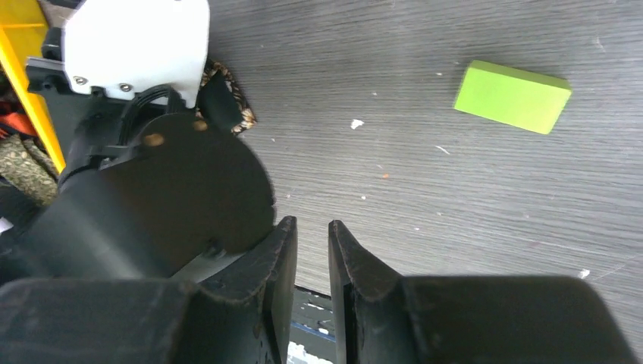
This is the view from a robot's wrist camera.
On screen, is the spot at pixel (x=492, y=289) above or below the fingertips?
The spot at pixel (x=492, y=289) appears below the fingertips in the image.
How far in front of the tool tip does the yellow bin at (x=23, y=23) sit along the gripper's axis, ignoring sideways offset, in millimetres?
279 mm.
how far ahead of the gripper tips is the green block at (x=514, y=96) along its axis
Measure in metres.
Still 0.062 m.
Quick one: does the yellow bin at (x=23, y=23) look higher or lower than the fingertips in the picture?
In the picture, the yellow bin at (x=23, y=23) appears higher than the fingertips.
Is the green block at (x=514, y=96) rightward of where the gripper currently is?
Yes.
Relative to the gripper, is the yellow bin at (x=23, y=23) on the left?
Yes.
